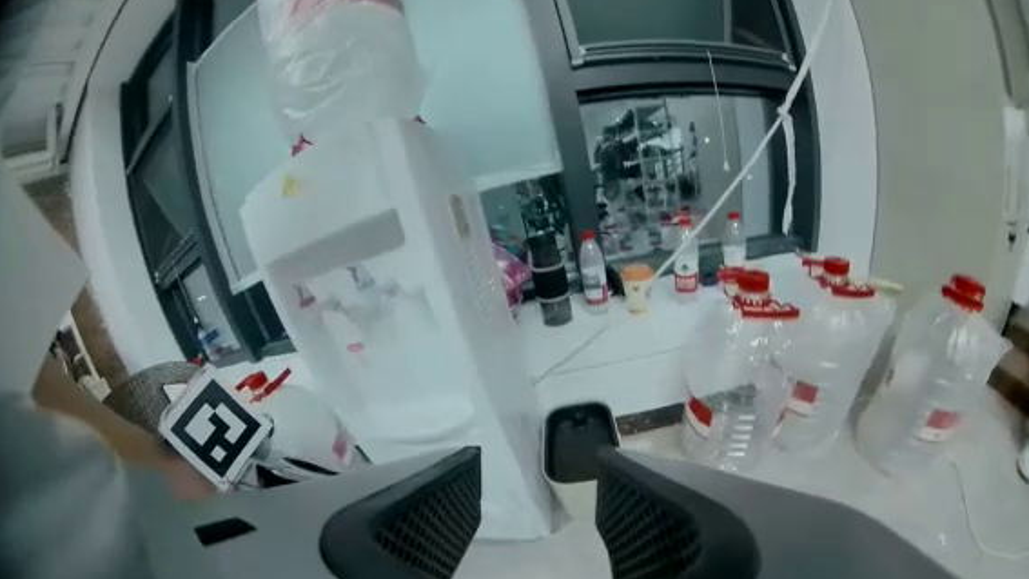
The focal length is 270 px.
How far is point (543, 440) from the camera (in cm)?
62.3
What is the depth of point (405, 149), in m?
0.247
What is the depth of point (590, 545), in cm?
51.7
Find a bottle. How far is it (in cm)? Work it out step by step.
Position in the image: (592, 267)
Edges: (588, 231), (597, 312)
Apparent size = √((597 − 588)² + (312 − 231)²) = 81 px
True size ≈ 21.7 cm
Depth = focal length × true size ÷ apparent size = 270 × 21.7 ÷ 81 = 72.3 cm
